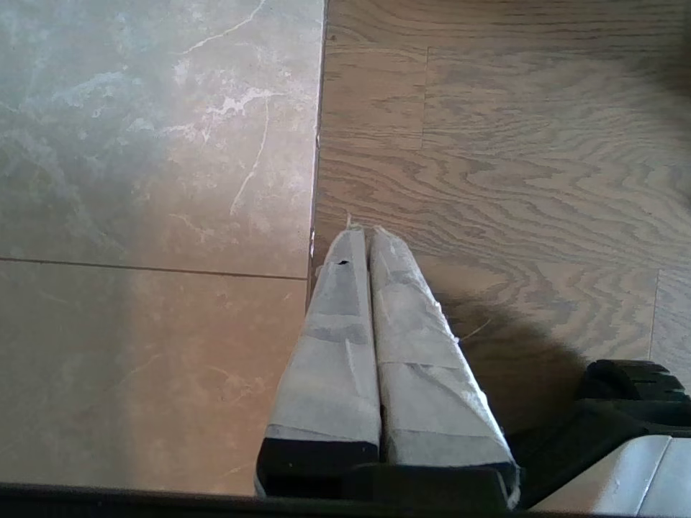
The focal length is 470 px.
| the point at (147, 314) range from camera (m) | 0.581 |
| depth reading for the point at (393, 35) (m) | 0.581 |
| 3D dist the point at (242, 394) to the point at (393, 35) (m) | 0.489 |
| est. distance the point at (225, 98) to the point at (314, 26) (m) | 0.141 |
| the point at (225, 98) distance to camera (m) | 0.578 |
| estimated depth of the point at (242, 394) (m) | 0.587 |
